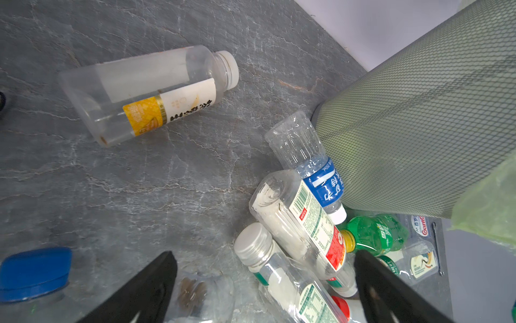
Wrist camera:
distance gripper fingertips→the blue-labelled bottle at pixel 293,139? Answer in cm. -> It's 15.8 centimetres.
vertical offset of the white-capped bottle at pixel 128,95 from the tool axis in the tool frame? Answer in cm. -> Estimate: 6.5 centimetres up.
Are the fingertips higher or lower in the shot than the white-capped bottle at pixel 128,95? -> In the shot, the fingertips appear lower than the white-capped bottle at pixel 128,95.
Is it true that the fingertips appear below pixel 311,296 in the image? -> No.
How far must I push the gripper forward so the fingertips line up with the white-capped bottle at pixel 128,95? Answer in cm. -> About 8.5 centimetres, forward only.
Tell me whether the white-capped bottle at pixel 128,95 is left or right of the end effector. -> For the white-capped bottle at pixel 128,95, it's left.
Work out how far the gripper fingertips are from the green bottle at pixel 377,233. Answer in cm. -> I'd put it at 27.5 centimetres.
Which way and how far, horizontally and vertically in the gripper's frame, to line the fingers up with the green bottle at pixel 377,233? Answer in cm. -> You'd move 18.6 centimetres right and 14.1 centimetres down.
